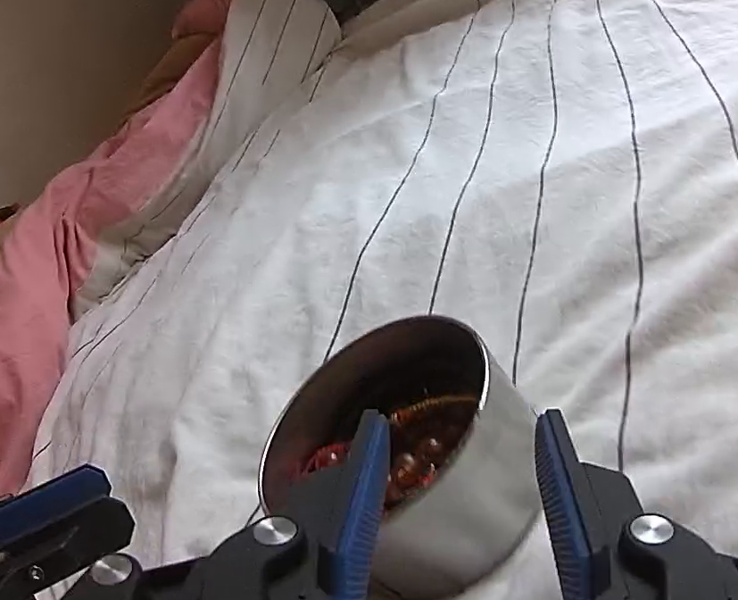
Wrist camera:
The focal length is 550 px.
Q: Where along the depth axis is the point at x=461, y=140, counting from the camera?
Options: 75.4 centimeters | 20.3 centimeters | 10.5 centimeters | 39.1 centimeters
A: 39.1 centimeters
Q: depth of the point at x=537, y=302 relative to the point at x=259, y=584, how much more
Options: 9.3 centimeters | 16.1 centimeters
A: 16.1 centimeters
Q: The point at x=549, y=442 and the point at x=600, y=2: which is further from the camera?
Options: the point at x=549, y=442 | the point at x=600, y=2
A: the point at x=600, y=2
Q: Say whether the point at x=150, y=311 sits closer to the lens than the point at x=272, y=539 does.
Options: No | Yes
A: No
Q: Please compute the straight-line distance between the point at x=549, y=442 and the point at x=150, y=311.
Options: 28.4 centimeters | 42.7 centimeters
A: 42.7 centimeters
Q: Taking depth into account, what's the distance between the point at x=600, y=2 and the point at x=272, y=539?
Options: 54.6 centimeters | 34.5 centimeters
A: 54.6 centimeters
